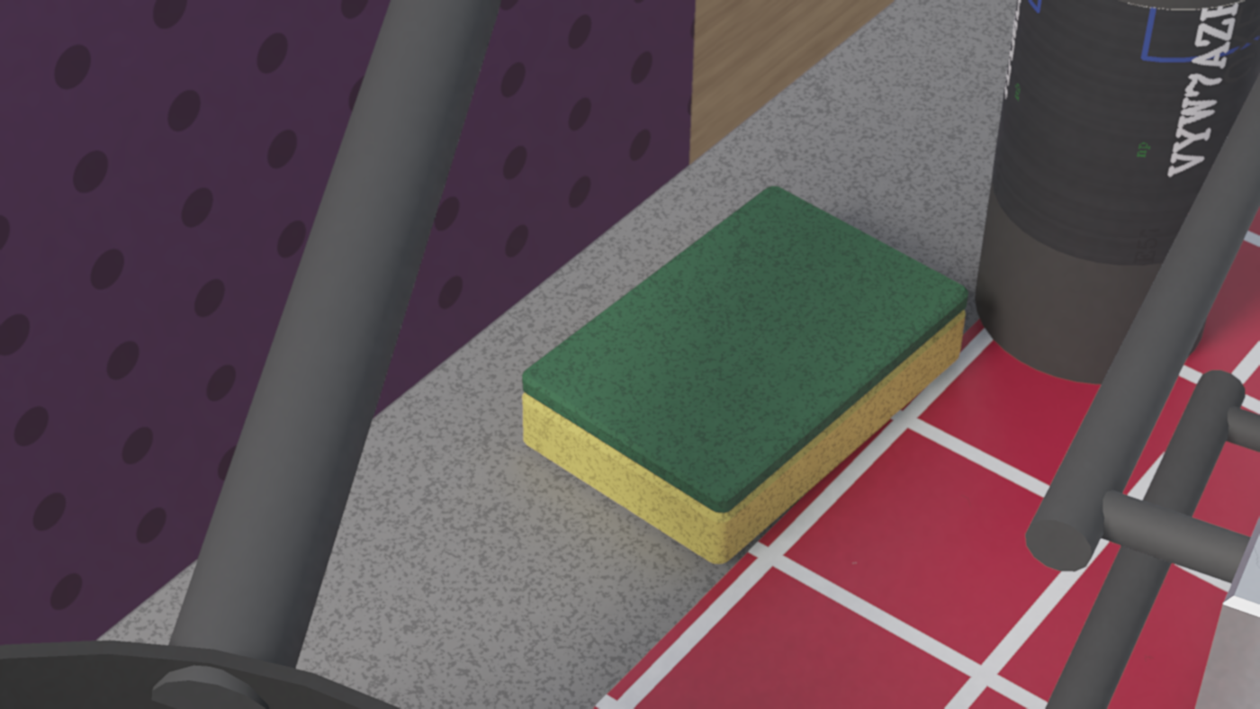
Input: Check whether the width of the sponge is under 4 cm.
Output: No
Input: Range to the sponge (centimeters)? Roughly is fine.
Output: Maybe 59 cm.
